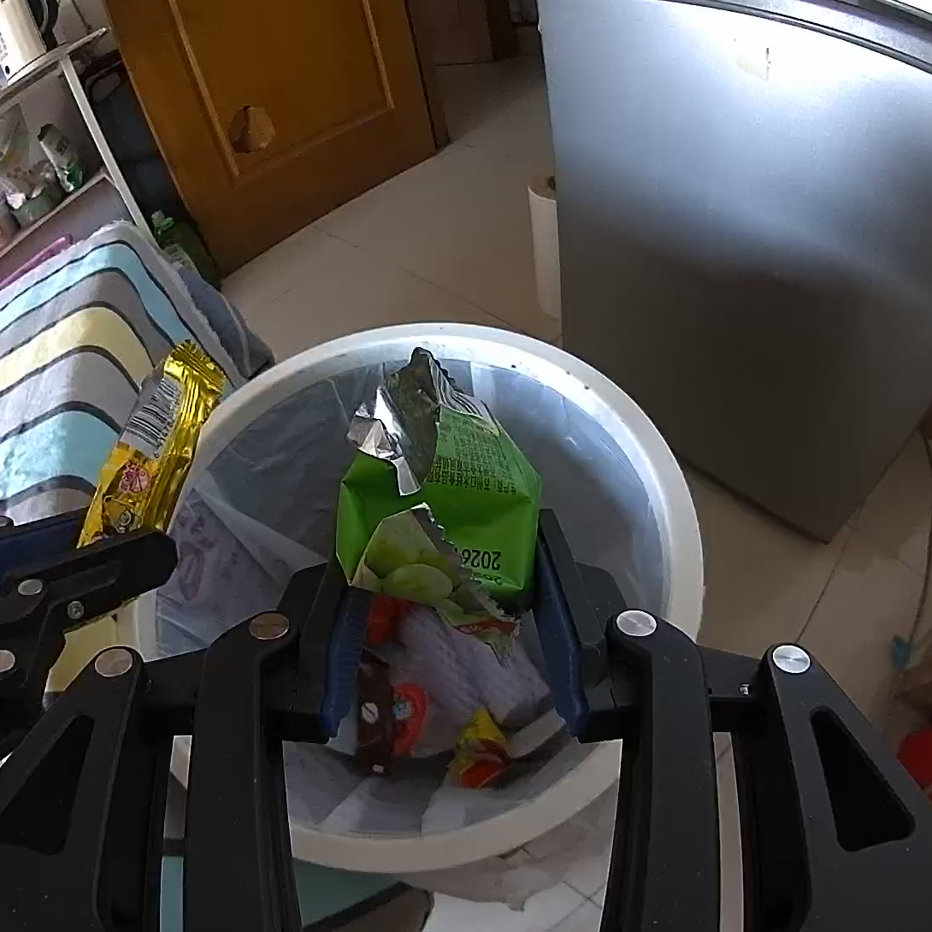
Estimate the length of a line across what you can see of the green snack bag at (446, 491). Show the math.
Physical span ≈ 3.9 cm
Endpoints: (345, 474), (537, 507)
Span in pixels = √((537 − 345)² + (507 − 474)²) = 195 px
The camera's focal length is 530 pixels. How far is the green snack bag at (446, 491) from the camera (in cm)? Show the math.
Depth = focal length × physical span / span in pixels = 530 × 3.9 / 195 = 10.6 cm
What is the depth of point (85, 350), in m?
0.25
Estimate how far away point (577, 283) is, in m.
0.65
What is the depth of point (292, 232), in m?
1.34
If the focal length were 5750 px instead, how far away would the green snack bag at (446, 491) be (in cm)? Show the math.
Depth = focal length × physical span / span in pixels = 5750 × 3.9 / 195 = 115.0 cm
